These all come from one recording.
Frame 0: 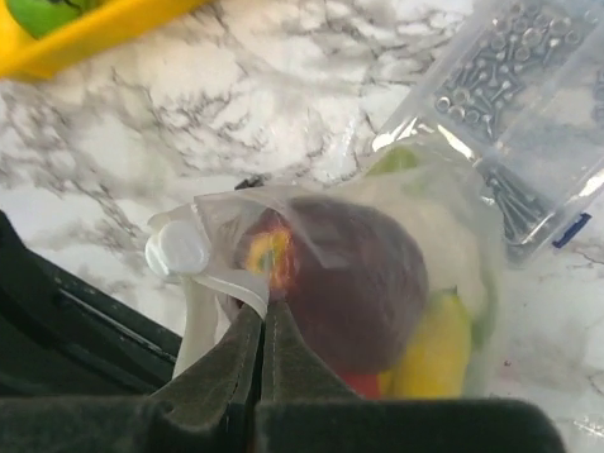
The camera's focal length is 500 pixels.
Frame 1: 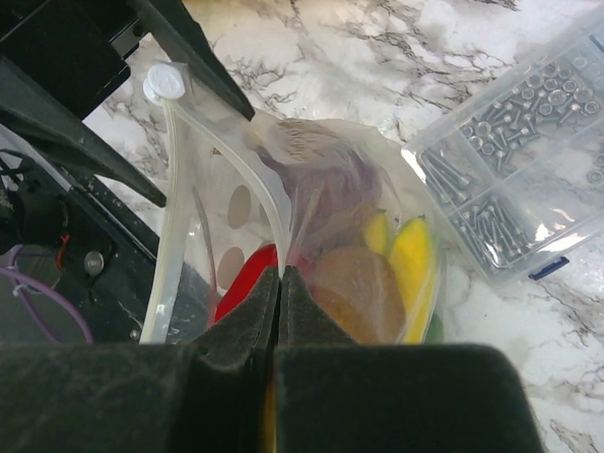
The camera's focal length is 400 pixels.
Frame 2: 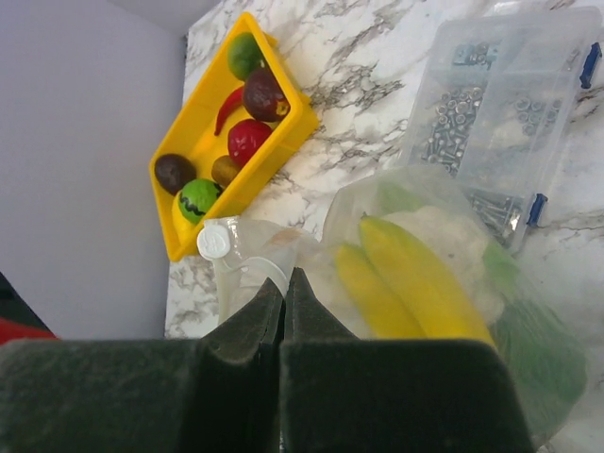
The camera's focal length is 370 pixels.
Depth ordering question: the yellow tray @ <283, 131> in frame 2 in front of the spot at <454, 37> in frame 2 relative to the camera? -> No.
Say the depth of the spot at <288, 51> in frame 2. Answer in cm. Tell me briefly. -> Approximately 58.9 centimeters.
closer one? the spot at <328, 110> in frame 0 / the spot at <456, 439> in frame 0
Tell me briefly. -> Should be the spot at <456, 439> in frame 0.
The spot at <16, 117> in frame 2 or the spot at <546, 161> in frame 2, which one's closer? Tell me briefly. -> The spot at <546, 161> in frame 2 is nearer.
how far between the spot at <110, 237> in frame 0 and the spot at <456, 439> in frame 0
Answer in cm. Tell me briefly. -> Close to 51.6 centimeters.
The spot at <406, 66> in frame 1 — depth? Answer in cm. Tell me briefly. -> About 36.4 centimeters from the camera.
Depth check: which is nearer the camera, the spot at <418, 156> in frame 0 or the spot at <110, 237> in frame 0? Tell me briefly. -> the spot at <418, 156> in frame 0
